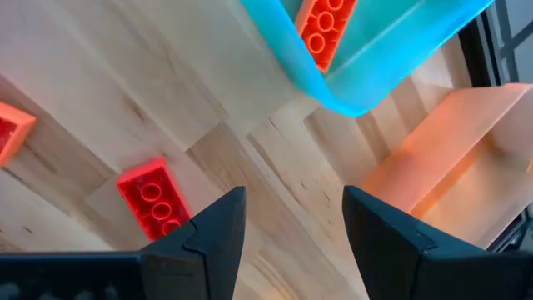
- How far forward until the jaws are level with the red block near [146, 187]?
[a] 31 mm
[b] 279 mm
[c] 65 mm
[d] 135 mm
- [c]
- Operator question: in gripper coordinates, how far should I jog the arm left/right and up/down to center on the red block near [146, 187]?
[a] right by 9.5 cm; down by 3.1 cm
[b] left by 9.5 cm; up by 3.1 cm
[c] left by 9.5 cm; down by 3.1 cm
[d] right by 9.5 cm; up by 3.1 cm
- [c]
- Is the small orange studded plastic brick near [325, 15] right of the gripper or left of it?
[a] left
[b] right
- [b]
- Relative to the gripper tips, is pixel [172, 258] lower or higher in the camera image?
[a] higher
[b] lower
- [b]
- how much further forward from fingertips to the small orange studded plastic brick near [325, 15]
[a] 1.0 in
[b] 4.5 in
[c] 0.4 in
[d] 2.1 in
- [b]
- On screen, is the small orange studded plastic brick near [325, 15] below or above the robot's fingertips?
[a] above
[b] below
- [a]
